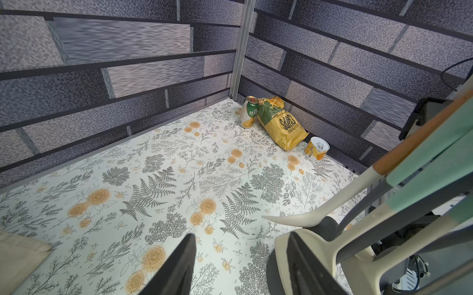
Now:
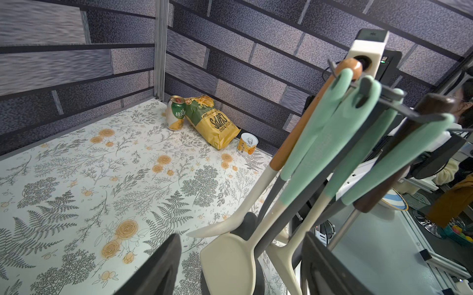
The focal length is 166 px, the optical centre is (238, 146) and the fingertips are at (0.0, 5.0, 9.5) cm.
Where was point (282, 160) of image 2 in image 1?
[393, 164]
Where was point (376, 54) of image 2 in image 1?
out of view
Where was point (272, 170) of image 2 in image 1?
[376, 174]
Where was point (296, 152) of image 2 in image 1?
[416, 156]
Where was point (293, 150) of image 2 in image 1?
[411, 154]
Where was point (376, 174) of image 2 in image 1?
out of view
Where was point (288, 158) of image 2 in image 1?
[401, 162]
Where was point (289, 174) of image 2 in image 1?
[399, 180]
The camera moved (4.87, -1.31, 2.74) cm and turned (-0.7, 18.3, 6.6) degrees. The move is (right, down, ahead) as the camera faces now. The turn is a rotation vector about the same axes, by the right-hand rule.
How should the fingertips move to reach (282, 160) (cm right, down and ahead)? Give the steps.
Match in image 1: (393, 164)
Lens distortion: small
Without the rotation = (393, 164) rotated by (0.7, -18.3, -6.6) degrees = (315, 147)
Shift in x = 315 - 282 = 33 px
Pixels from centre = 315 - 238 = 77 px
Depth = (focal length * move right - pixels from centre * move ahead) / shift = (166 * 4.87 - 77 * 2.74) / 33 = (808.42 - 210.98) / 33 = 597.44 / 33 = 18.1 cm
Right of the camera = (x - centre x) * depth / focal length = (282 - 238) * 18.1 / 166 = 4.8 cm
Down from the camera = (y - centre y) * depth / focal length = (160 - 146) * 18.1 / 166 = 1.5 cm
From the fingertips = (right, down, depth) - fingertips = (4.8, 1.5, 18.1) - (0.0, 5.0, 9.5) = (4.8, -3.5, 8.6) cm
Is that point where the fingertips would close? no
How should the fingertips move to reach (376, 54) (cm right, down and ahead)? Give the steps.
Match in image 1: out of view, so can't triangulate
Estimated depth: about 17.4 cm
Right of the camera: about 14.5 cm
Down from the camera: about -9.1 cm
From the fingertips = (right, down, depth) - fingertips = (14.5, -9.1, 17.4) - (0.0, 5.0, 9.5) = (14.5, -14.1, 7.9) cm
Is that point where the fingertips would close? no
